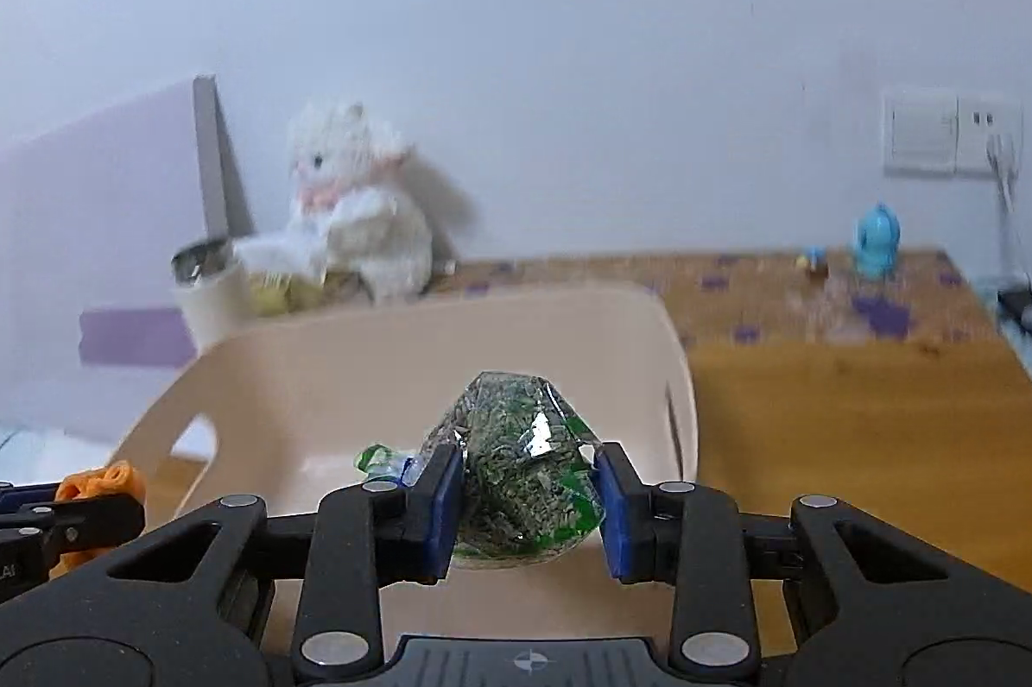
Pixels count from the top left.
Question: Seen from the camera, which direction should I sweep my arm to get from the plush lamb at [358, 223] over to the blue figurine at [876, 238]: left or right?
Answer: right

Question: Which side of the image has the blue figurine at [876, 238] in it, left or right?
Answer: right

